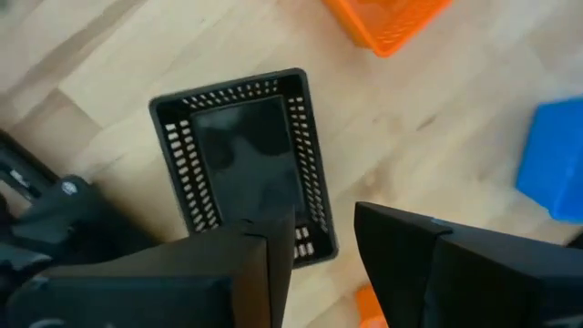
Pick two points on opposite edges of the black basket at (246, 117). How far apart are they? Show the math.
True size ~ 11.2 cm
Edge pixels: (175, 191), (321, 163)
Size in the image = sqrt((321 - 175)**2 + (191 - 163)**2) = 149 px
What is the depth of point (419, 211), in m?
0.312
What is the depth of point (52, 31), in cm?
22.9
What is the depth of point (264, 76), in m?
0.200
